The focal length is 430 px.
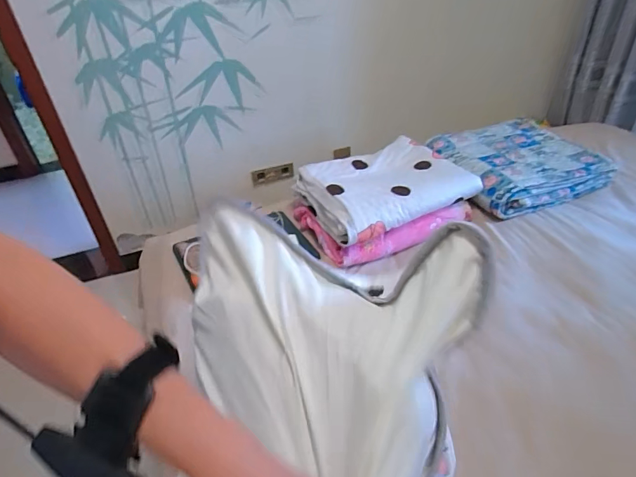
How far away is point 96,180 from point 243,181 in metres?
0.62

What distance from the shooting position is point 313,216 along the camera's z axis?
1.19m

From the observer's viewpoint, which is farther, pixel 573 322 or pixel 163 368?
pixel 573 322

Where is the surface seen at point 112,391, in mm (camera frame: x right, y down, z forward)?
(-123, 92, 257)

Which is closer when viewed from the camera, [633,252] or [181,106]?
[633,252]

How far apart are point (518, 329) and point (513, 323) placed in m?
0.02

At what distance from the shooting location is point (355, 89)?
2.06m

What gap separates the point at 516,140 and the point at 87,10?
4.856 ft

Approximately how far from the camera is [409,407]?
343 mm

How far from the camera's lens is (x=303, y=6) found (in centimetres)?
162.8

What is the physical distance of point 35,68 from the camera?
1.50m

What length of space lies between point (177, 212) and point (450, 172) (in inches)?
47.79

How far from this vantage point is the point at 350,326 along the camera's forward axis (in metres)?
0.41

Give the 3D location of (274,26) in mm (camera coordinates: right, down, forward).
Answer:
(-166, -807, 1633)

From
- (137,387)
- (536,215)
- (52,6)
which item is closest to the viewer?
(137,387)

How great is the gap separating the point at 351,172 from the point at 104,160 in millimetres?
1094

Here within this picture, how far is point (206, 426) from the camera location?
0.27 m

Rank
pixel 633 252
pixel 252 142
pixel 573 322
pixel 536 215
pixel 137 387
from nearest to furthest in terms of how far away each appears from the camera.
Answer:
pixel 137 387 < pixel 573 322 < pixel 633 252 < pixel 536 215 < pixel 252 142

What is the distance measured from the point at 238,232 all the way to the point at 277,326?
6.12 inches

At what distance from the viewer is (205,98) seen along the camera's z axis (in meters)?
1.72

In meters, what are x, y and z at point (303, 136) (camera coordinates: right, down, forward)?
(-0.069, -0.473, 1.978)

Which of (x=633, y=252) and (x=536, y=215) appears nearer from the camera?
(x=633, y=252)

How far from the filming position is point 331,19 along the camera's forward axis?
1.74 metres
